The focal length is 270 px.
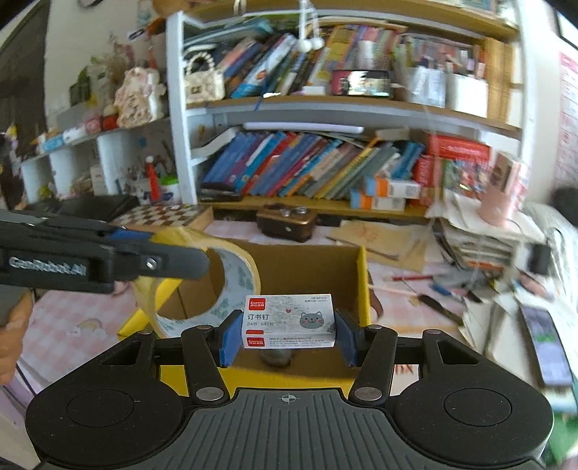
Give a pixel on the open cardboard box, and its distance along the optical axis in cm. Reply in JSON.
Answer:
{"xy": [314, 268], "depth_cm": 38.3}

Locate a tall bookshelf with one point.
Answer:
(347, 109)

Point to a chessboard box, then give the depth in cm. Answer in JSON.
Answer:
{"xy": [166, 215], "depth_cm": 66.4}

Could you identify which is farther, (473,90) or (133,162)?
(133,162)

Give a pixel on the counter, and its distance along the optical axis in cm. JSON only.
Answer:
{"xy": [65, 325], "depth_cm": 35.8}

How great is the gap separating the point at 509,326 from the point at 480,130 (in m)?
0.745

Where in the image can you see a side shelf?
[90, 141]

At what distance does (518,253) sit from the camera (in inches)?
16.24

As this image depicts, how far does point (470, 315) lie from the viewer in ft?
1.171

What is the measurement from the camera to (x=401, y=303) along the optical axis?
0.421 m

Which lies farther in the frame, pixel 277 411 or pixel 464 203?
pixel 464 203

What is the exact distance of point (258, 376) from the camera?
0.194 meters

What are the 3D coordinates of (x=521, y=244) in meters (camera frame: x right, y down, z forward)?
(0.483, -0.013, 0.413)

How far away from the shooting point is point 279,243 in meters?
0.617

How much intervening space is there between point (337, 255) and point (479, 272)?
33.6 centimetres

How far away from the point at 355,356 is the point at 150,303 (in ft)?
0.395

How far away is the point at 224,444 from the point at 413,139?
826 millimetres

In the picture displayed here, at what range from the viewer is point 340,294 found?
395mm

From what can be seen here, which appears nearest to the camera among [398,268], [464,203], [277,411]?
[277,411]

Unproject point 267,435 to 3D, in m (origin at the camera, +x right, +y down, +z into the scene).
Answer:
(-0.004, 0.035, 0.042)

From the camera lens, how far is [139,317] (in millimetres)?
247

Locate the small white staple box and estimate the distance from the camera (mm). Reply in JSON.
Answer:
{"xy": [289, 321], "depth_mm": 137}

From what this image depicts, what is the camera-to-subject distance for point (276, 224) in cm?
61.5
